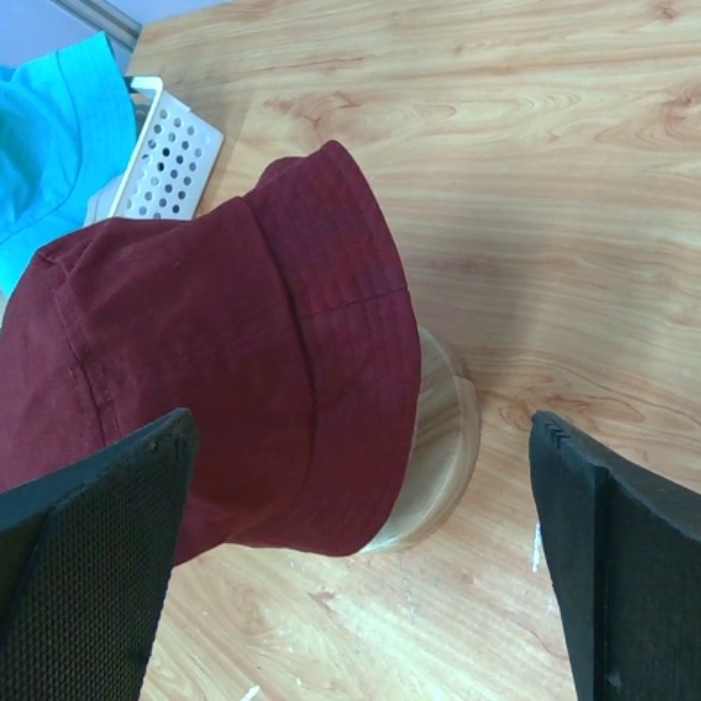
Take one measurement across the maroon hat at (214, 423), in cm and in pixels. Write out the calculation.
Actual size ≈ 15.8 cm
Endpoints: (143, 221), (257, 545)
Size in pixels = √((257 − 143)² + (545 − 221)²) = 343 px
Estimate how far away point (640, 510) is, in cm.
8.7
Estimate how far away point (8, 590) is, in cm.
7.5
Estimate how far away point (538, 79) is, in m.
0.41
